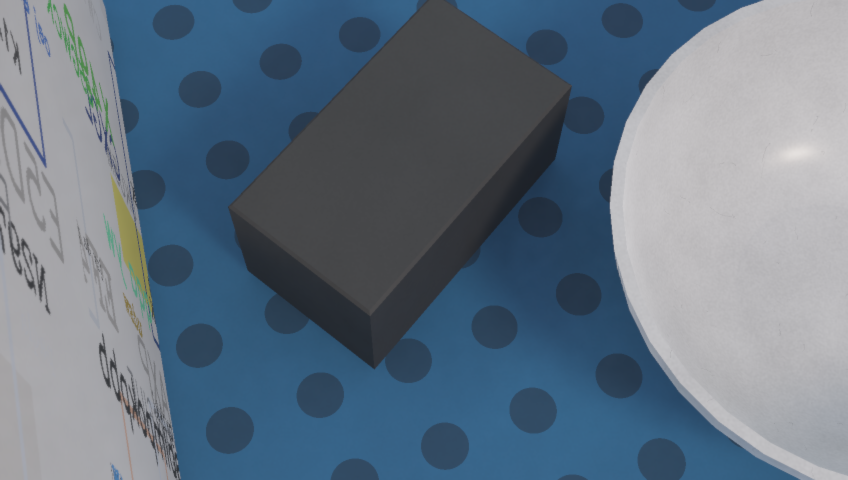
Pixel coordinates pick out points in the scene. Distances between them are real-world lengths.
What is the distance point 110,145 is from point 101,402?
0.350ft

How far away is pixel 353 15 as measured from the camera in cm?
37.4

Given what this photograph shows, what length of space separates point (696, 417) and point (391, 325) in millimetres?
83

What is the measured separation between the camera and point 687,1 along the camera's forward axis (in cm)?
37.7

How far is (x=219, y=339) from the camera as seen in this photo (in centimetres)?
33.2

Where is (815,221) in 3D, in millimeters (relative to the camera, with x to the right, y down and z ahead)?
(107, -5, 344)

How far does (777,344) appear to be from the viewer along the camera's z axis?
329 mm

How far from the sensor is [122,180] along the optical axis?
0.33 m

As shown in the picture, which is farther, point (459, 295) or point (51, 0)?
point (459, 295)

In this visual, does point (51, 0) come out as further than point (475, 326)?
No

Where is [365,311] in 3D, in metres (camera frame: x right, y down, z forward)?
(-0.014, 0.017, 0.292)

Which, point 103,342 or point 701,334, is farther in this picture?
point 701,334

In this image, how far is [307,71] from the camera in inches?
14.41

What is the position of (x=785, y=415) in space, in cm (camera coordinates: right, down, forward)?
(9.1, 4.4, 31.7)

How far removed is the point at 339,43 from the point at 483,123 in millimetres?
76

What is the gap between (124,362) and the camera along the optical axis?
0.27 meters

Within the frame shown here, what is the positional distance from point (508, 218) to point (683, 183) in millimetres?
48

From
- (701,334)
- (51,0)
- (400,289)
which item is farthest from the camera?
(701,334)

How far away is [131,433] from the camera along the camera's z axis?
0.25 metres

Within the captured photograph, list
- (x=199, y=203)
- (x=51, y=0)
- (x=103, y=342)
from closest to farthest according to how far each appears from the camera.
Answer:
(x=103, y=342) → (x=51, y=0) → (x=199, y=203)

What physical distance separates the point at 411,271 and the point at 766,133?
0.11 m

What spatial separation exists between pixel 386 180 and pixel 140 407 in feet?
0.26

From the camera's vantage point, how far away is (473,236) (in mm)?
329
